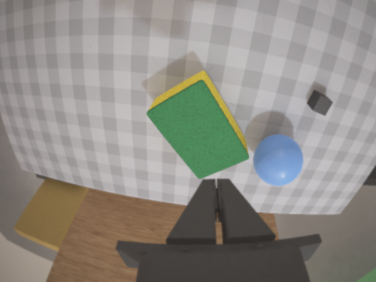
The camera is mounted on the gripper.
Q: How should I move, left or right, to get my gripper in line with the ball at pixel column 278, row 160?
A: Right
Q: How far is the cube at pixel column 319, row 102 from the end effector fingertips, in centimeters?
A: 17.6 centimeters
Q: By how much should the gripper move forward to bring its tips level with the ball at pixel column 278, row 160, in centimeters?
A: 8.2 centimeters
